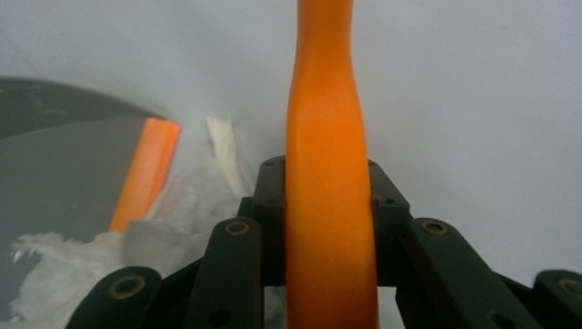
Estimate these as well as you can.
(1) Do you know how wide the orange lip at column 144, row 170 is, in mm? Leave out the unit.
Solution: 20
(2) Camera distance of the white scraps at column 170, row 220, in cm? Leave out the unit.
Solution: 14.4
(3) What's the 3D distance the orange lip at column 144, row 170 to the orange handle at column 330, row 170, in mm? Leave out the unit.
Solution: 115
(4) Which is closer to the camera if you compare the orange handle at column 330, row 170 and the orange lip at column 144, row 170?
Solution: orange handle
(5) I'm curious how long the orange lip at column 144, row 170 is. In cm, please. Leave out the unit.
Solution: 5.3
